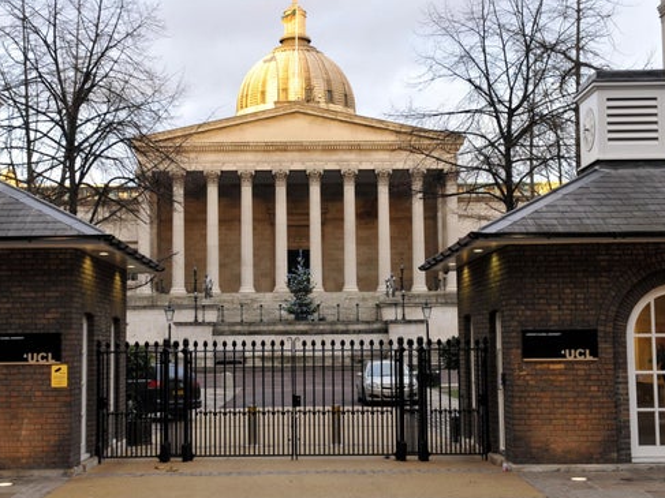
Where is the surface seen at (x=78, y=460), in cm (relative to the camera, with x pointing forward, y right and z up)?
(1536, -391, -326)

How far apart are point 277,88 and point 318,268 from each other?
21.8 meters

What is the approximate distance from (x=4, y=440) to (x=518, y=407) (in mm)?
7697

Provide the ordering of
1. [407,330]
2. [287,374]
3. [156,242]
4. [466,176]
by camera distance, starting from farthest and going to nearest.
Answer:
[156,242] → [407,330] → [287,374] → [466,176]

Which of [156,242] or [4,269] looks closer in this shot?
[4,269]

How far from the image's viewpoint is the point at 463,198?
187ft

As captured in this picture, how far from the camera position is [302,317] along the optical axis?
5348cm

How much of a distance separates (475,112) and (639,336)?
421 inches

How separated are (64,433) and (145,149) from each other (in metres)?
13.5

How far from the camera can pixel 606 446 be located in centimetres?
1517

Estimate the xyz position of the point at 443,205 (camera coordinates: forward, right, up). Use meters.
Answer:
(66.21, 7.22, 2.86)

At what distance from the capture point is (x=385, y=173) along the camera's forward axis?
6383 centimetres

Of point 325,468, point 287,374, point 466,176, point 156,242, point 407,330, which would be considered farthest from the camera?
point 156,242

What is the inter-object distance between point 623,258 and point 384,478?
4.91 meters

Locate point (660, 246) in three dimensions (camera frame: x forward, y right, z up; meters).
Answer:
(15.46, 4.96, 0.04)

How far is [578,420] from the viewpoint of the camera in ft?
49.8

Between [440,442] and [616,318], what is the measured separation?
481 cm

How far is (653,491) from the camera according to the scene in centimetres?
1333

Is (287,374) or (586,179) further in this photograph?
(287,374)

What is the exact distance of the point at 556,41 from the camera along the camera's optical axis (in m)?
24.0

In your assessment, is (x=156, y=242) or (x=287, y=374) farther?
(x=156, y=242)

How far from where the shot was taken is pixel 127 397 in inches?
840

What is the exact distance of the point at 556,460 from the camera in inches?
597
